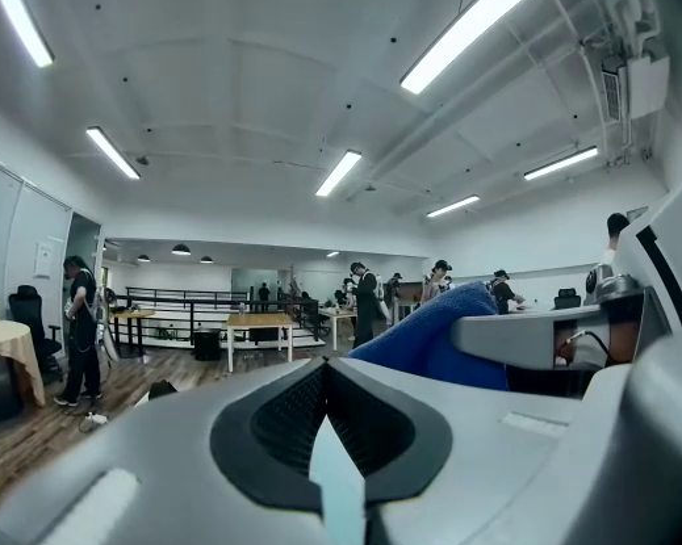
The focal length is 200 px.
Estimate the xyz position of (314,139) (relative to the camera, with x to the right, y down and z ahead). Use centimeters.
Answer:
(-39.1, -211.8, 274.7)

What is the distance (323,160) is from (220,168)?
6.804 ft

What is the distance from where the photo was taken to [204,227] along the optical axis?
10.602 ft

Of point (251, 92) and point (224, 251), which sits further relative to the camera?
point (224, 251)

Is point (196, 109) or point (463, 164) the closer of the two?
point (196, 109)

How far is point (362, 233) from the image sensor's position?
187.48 inches

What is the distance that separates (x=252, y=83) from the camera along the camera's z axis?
1.628 meters

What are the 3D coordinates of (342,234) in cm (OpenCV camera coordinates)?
(3.5, -88.7, 453.2)

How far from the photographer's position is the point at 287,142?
2756 mm

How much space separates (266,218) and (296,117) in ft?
6.807

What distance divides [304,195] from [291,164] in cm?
181.0

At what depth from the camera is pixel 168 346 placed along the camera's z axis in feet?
9.091

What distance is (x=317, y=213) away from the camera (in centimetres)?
428.4

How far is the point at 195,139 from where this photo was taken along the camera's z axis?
2306 millimetres

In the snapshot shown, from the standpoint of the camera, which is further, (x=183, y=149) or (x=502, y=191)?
(x=502, y=191)

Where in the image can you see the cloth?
(426,338)

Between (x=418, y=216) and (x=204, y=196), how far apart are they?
18.240 ft

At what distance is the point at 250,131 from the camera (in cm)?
243.3
